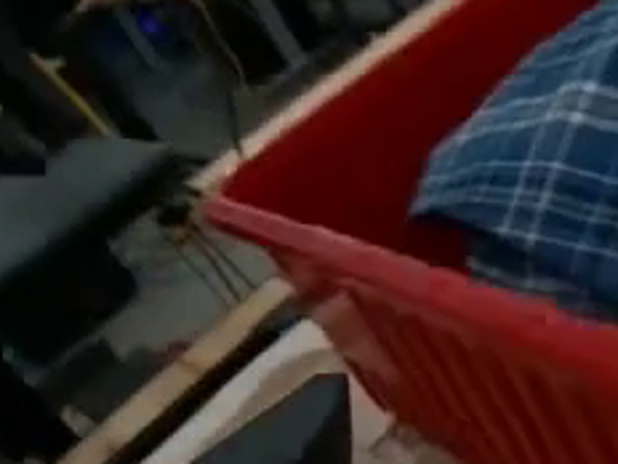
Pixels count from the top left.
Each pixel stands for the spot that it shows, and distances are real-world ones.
How long would a straight line from the point at (470, 225) to the point at (67, 121) be?
=> 20.9 centimetres.
What's the depth to the point at (137, 441)?
=> 87.0 centimetres.
farther from camera: the point at (201, 422) than the point at (470, 225)?
=> Yes.
Tell me how far into the scene the point at (6, 292) sits, measured from the camera.
=> 110.3 centimetres.
How far back from the lens is the point at (67, 121)?
=> 38.7 centimetres.
Camera distance of the point at (342, 129)?
=> 60.3 centimetres.
Check whether the distance from the camera to the point at (590, 289) exceeds 20 centimetres.
=> Yes.
